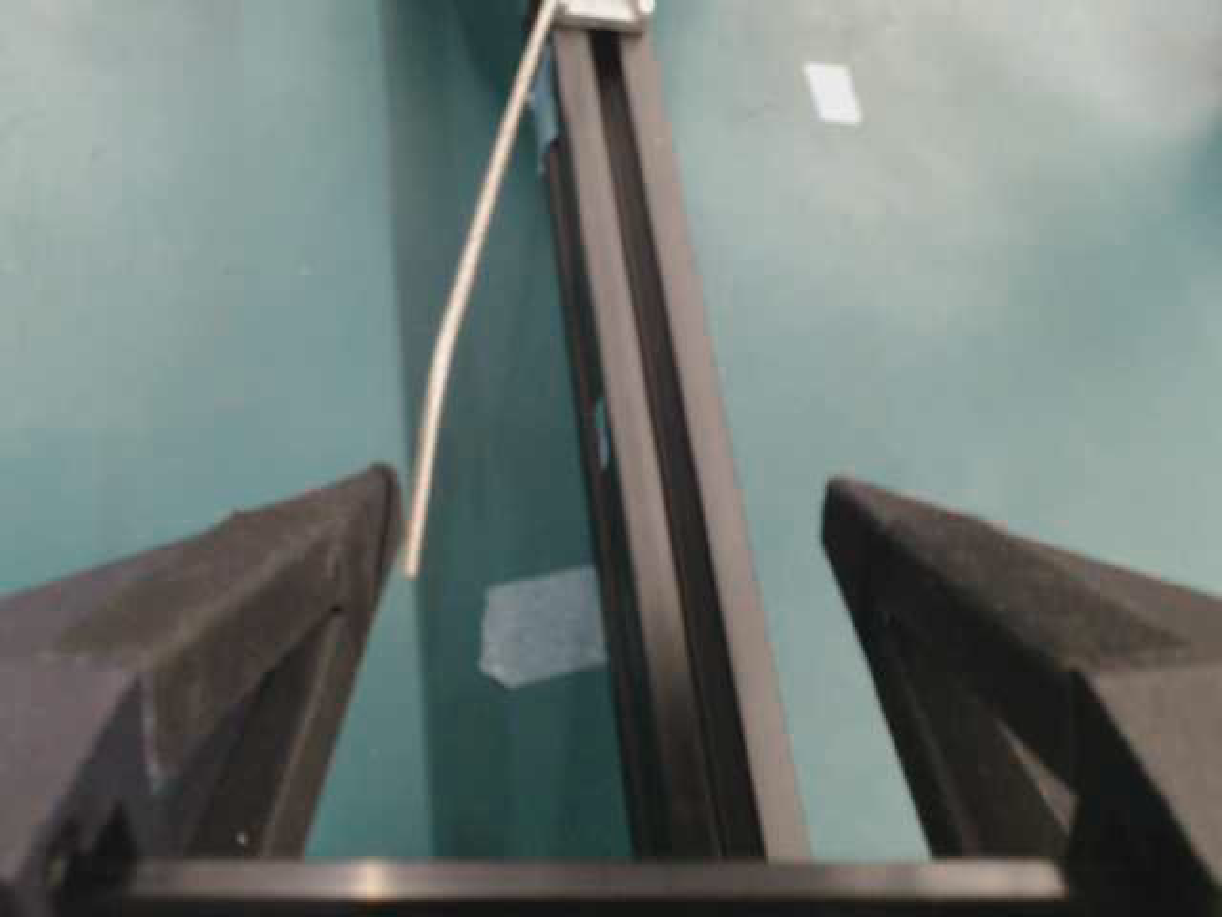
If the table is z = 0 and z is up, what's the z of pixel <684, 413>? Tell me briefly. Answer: Its height is 3.5 cm.
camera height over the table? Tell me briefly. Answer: The camera is at 19.4 cm.
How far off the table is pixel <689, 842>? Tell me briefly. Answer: Its height is 3.8 cm.
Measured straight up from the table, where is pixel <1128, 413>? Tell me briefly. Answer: Its height is 0.0 cm.
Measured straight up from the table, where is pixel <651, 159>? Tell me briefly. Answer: It's 3.6 cm up.
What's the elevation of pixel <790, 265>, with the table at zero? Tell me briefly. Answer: It's 0.0 cm up.
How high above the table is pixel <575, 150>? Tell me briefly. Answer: Its height is 3.5 cm.
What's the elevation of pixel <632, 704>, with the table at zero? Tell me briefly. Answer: It's 2.9 cm up.
